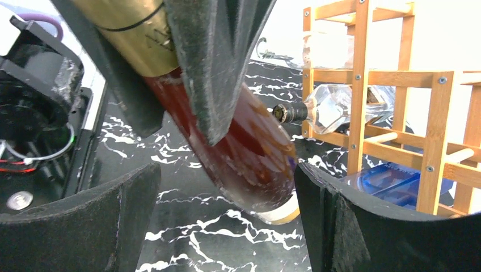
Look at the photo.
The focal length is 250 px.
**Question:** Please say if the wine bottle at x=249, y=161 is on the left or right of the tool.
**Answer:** right

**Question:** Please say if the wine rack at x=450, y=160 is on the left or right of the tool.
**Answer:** right

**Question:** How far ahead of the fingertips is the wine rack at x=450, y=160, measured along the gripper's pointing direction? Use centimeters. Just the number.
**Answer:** 8.3

